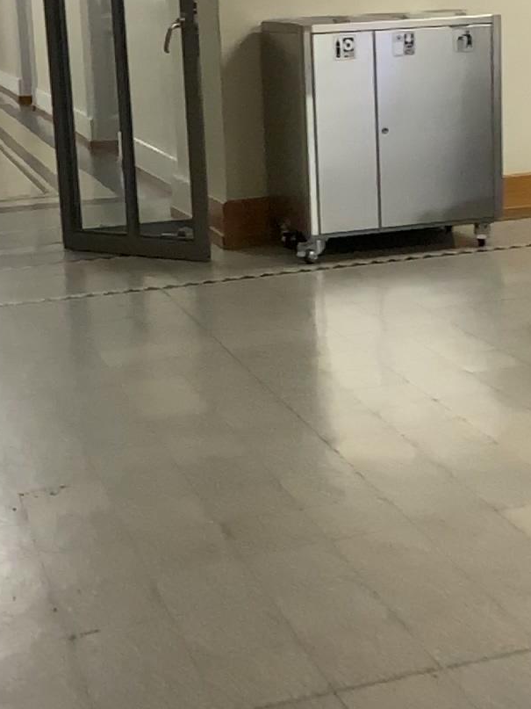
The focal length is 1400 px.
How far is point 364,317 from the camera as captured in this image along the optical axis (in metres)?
4.90

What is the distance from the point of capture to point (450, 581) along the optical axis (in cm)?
284

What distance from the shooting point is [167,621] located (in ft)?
9.01

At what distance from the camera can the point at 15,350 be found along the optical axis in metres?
4.64

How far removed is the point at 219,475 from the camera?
3.48m

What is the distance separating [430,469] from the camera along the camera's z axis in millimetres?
3449

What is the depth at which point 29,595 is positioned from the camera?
289cm
